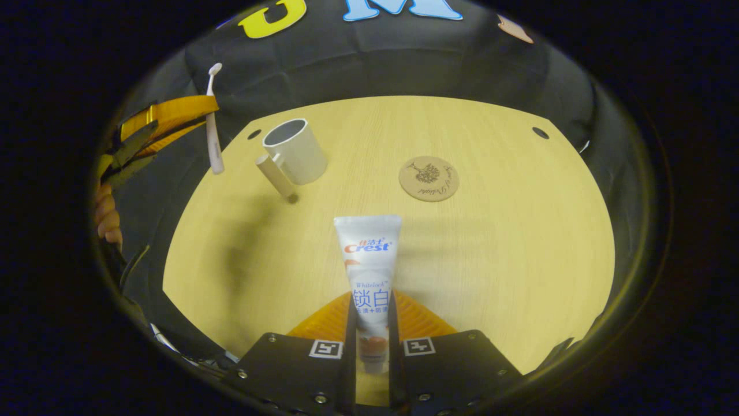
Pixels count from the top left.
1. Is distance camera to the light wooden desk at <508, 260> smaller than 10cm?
no
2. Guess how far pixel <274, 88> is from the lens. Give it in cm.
50.9cm
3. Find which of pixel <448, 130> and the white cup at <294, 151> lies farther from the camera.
pixel <448, 130>
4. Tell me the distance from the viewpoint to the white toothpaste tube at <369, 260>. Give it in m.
0.116m
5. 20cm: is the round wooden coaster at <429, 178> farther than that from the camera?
yes
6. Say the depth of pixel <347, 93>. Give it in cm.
53.5cm
